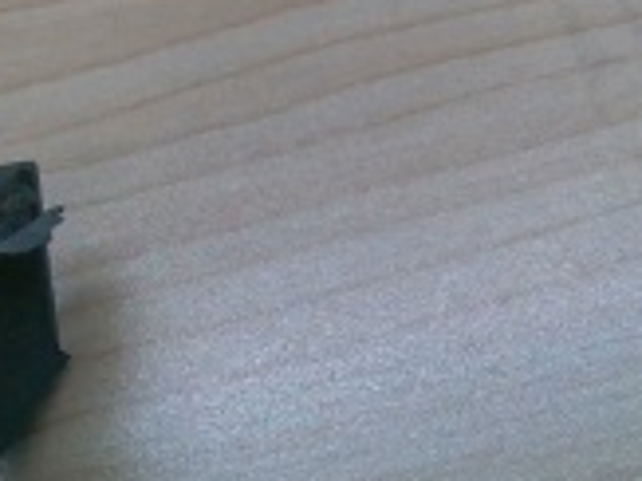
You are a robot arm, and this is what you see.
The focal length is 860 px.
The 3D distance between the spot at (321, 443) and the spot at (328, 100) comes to 4.7 centimetres.
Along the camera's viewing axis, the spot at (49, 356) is 10.2 centimetres out.
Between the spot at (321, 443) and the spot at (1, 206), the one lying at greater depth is the spot at (321, 443).
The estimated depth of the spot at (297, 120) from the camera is 12.0 centimetres.
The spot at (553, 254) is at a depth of 11.2 centimetres.
